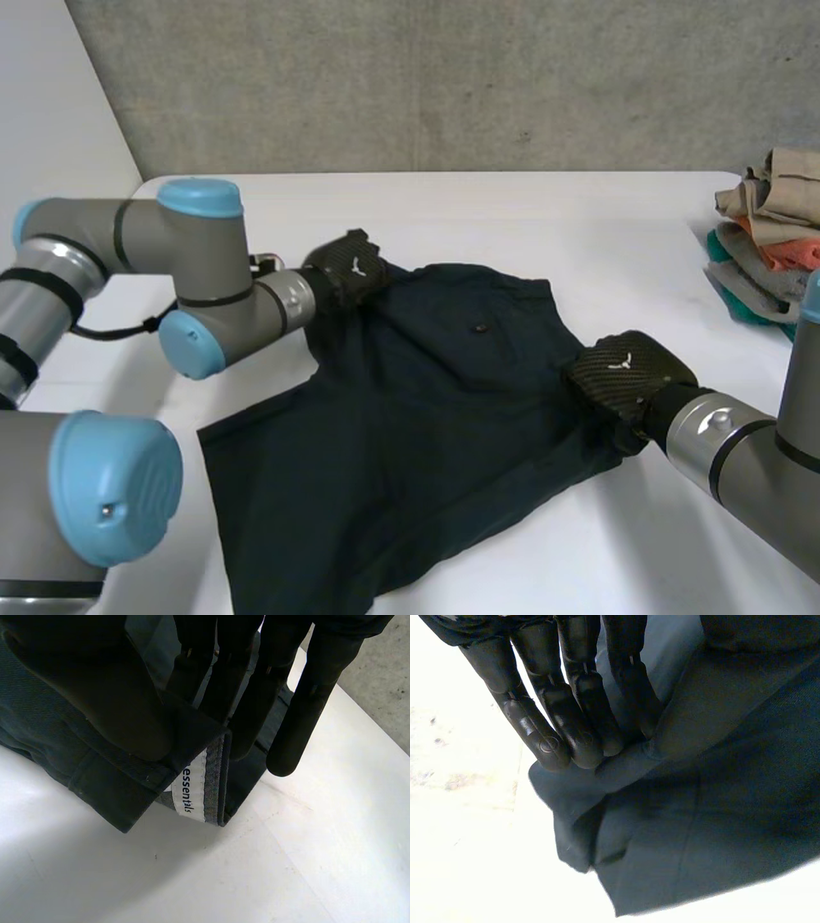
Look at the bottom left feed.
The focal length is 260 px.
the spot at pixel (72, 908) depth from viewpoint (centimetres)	12.4
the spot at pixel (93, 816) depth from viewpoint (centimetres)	15.3
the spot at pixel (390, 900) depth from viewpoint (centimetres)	25.3
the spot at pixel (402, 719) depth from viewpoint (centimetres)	57.6
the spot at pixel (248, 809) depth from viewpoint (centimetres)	22.2
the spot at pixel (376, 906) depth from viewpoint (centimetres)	23.7
